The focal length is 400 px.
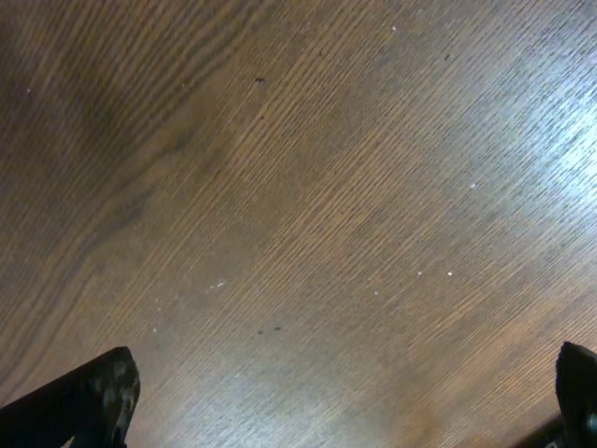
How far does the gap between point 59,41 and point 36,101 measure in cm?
3.2

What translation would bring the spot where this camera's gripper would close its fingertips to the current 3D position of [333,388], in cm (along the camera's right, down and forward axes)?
(1.7, 7.7, 17.8)

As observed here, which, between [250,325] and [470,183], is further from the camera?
[250,325]

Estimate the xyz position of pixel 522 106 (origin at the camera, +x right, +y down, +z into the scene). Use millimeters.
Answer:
(112, -59, 191)

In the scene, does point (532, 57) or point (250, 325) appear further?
point (250, 325)

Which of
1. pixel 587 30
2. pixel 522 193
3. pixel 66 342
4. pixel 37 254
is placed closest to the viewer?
pixel 587 30

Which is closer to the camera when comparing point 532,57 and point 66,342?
point 532,57

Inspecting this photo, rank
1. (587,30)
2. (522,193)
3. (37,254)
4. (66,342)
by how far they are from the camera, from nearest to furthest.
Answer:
(587,30) → (522,193) → (37,254) → (66,342)

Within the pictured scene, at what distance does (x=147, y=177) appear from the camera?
0.218 m

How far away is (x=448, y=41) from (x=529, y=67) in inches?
1.66

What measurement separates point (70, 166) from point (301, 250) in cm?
12.8

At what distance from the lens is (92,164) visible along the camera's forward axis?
0.710 ft

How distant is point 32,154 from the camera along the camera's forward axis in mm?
216

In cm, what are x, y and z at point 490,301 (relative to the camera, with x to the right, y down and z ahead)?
(11.8, 4.8, 23.8)

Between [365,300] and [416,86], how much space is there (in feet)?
0.410

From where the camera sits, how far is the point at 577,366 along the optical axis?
82mm

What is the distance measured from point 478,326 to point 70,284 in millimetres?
249

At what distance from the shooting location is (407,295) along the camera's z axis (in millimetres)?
239

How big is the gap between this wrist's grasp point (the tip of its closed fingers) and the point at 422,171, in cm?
14.1

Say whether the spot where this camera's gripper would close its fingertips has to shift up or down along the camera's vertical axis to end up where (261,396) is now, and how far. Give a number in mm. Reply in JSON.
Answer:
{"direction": "down", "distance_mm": 83}

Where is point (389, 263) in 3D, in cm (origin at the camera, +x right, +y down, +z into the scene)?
(5.3, 2.3, 23.1)

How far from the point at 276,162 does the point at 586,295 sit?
20.4 centimetres

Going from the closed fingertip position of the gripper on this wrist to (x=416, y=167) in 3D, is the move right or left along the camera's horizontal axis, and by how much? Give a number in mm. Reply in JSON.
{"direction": "right", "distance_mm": 54}

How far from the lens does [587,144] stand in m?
0.196

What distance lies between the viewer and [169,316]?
10.00 inches

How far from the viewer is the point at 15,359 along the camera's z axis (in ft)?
0.900

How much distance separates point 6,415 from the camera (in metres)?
0.067
